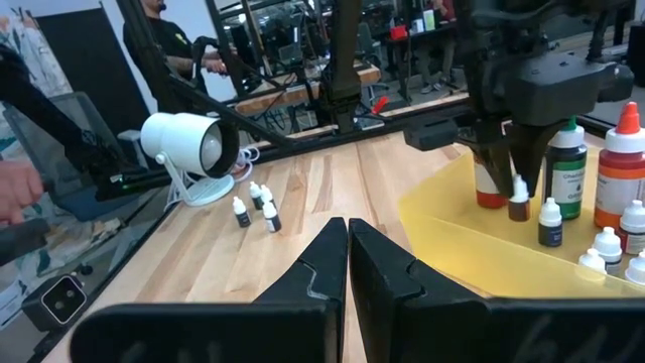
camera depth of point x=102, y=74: 268.2 cm
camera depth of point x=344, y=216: 46.2 cm
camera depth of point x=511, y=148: 32.0 cm
